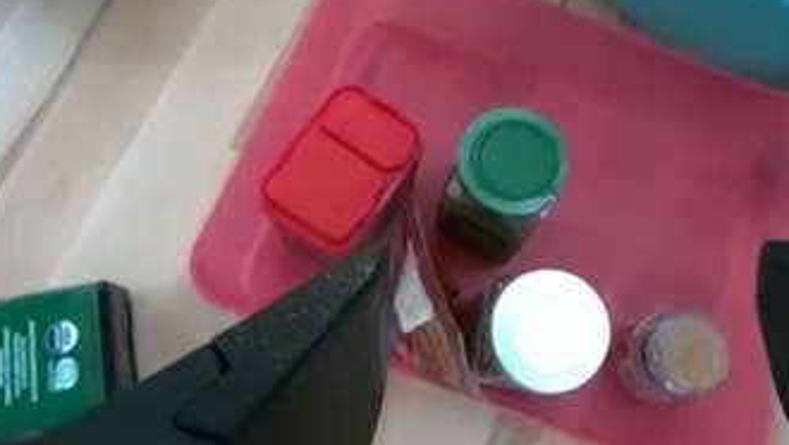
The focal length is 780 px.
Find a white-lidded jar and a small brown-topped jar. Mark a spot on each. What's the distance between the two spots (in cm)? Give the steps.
White-lidded jar: pixel (551, 328), depth ≈ 28.4 cm
Small brown-topped jar: pixel (677, 357), depth ≈ 34.0 cm
Offset across the image ≈ 6.4 cm
Depth offset = 34.0 - 28.4 = 5.6 cm
Straight-line distance = sqrt(offset across the image^2 + depth offset^2) = sqrt(6.4^2 + 5.6^2) = 8.5 cm
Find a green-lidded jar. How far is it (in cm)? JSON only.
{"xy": [512, 171], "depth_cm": 30.0}
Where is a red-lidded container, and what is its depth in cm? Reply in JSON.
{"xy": [338, 163], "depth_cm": 31.6}
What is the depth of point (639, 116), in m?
0.430
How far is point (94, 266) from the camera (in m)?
0.366
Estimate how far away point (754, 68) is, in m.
0.393
